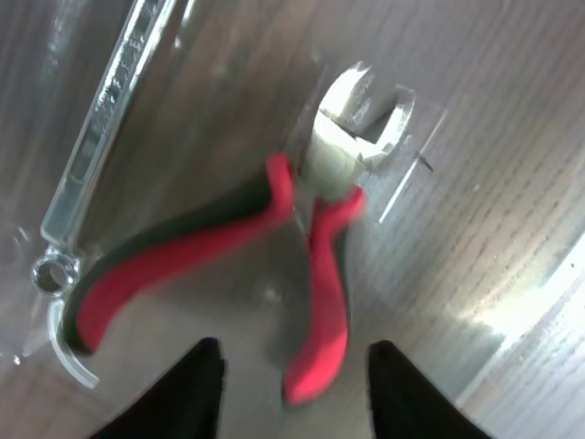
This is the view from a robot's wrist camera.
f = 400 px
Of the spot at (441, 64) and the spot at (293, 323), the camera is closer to the spot at (441, 64).
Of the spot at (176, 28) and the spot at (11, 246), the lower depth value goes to the spot at (176, 28).
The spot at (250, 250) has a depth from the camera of 14 cm.
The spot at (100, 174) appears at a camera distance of 14 cm.
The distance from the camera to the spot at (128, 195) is 14 cm.
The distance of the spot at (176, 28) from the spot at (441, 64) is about 8 cm.
